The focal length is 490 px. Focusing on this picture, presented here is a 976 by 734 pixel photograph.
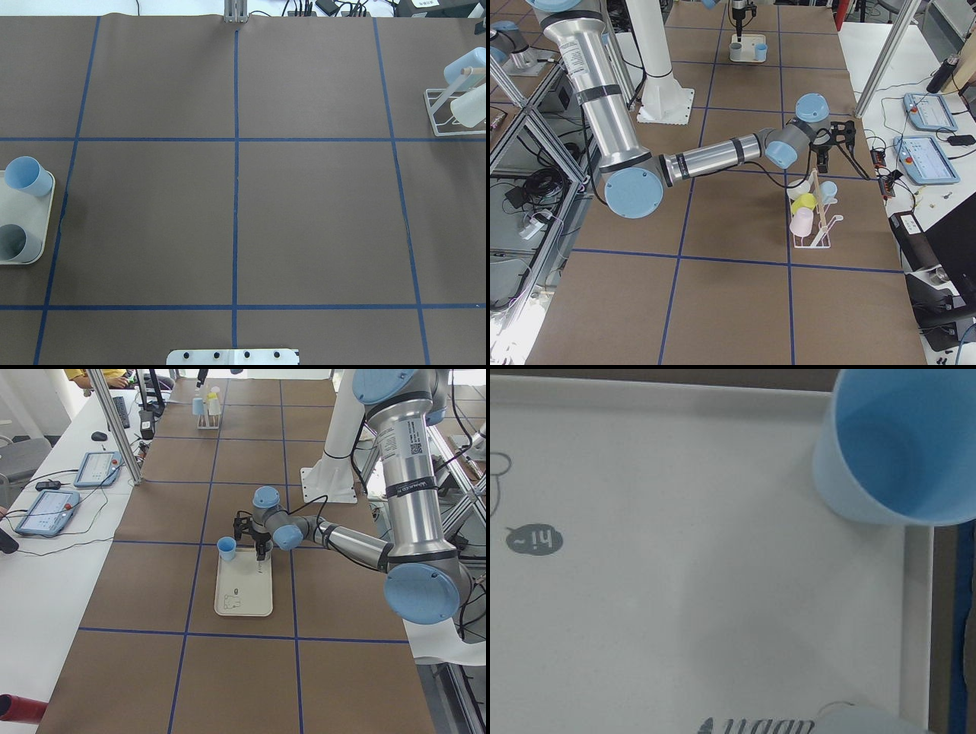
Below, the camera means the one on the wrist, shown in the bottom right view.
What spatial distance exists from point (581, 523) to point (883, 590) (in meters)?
0.161

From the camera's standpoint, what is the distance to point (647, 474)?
0.255 meters

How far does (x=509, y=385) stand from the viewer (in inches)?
9.97

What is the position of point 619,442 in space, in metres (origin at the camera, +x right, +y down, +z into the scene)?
(-0.059, -0.056, 0.255)

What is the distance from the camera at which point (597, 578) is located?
0.828 ft

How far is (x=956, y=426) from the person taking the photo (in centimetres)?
21.4

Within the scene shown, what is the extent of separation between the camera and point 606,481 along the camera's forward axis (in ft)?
0.835

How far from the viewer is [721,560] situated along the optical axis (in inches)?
9.99

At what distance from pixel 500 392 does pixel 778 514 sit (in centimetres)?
15.7

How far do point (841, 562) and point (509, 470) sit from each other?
0.586 feet

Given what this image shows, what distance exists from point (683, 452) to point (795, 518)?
6.8cm

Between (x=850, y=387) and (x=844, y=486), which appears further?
(x=850, y=387)

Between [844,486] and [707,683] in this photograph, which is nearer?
[844,486]

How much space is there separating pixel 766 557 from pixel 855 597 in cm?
5.1

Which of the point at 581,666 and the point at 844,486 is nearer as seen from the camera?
the point at 844,486

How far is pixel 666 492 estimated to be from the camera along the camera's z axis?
0.836 ft

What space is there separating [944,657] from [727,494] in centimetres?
14.5

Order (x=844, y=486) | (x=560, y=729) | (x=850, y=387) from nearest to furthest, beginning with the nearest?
(x=844, y=486) → (x=850, y=387) → (x=560, y=729)

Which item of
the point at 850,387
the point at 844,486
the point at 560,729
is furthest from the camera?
the point at 560,729

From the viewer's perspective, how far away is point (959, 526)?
0.261 metres

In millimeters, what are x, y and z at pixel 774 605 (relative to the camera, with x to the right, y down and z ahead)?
(22, 28, 254)

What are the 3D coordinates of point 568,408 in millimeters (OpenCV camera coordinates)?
(-85, -74, 256)

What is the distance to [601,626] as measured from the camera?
0.824 feet
